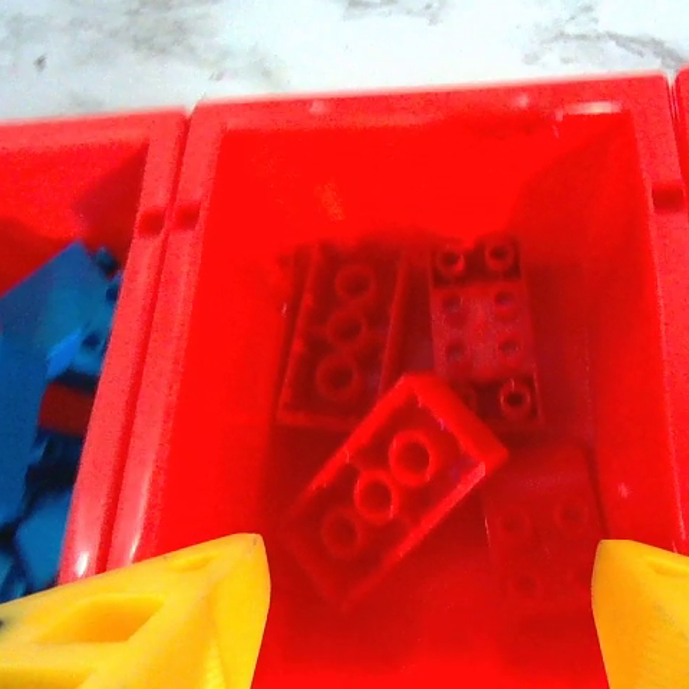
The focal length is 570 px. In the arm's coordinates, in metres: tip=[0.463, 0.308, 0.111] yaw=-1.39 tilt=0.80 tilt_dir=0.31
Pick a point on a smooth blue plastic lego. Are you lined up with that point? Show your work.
Smooth blue plastic lego: at (40, 534)
Where the gripper would land if lowered vertically: (470, 564)
Gap right in the picture ≈ -0.122 m
Gap up in the picture ≈ 0.007 m
Picture right, in the arm's axes = (cos(yaw), sin(yaw)) = (cos(-1.39), sin(-1.39)) = (0.180, -0.984)
Picture up, in the arm's axes = (-sin(yaw), cos(yaw)) = (0.984, 0.180)
Move = gap right * picture right + gap up * picture up = -0.122 * (0.180, -0.984) + 0.007 * (0.984, 0.180) = (-0.015, 0.121) m
New position = tip + move = (0.463, 0.308) + (-0.015, 0.121) = (0.448, 0.429) m
Length of the move = sqrt((-0.015)^2 + 0.121^2) = 0.122 m
Lined up (within 0.02 m)? 0.122 >= 0.02, so no
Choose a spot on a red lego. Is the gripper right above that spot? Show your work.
Red lego: at (419, 451)
Where the gripper would land if lowered vertically: (470, 564)
Gap right in the picture ≈ -0.012 m
Gap up in the picture ≈ 0.030 m
Picture right, in the arm's axes = (cos(yaw), sin(yaw)) = (cos(-1.39), sin(-1.39)) = (0.180, -0.984)
Picture up, in the arm's axes = (-sin(yaw), cos(yaw)) = (0.984, 0.180)
Move = gap right * picture right + gap up * picture up = -0.012 * (0.180, -0.984) + 0.030 * (0.984, 0.180) = (0.027, 0.017) m
New position = tip + move = (0.463, 0.308) + (0.027, 0.017) = (0.490, 0.325) m
Length of the move = sqrt(0.027^2 + 0.017^2) = 0.032 m
Lined up (within 0.02 m)? 0.032 >= 0.02, so no
